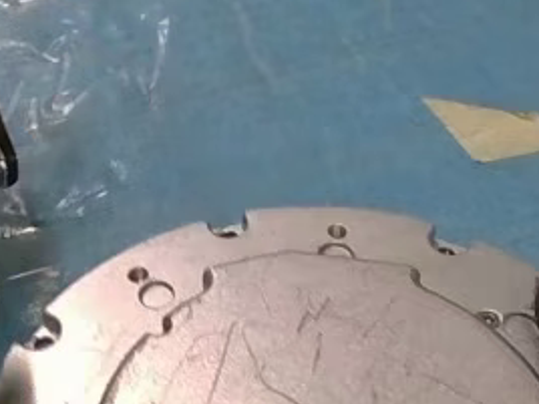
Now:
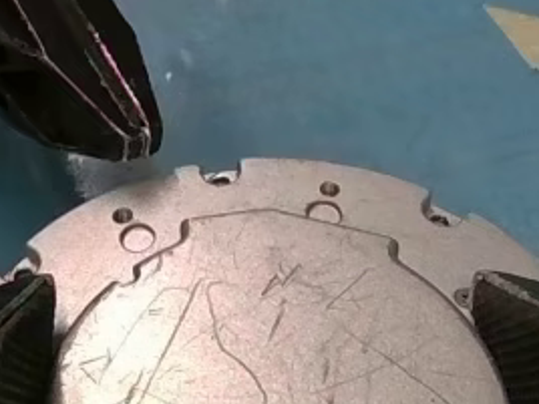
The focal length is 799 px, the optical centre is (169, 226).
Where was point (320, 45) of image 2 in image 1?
[258, 147]
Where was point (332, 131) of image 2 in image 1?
hidden
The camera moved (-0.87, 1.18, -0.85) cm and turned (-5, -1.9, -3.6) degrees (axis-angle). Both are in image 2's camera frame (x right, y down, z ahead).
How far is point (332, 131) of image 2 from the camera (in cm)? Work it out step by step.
In image 1: hidden, so can't triangulate
Estimated depth ≈ 19.0 cm
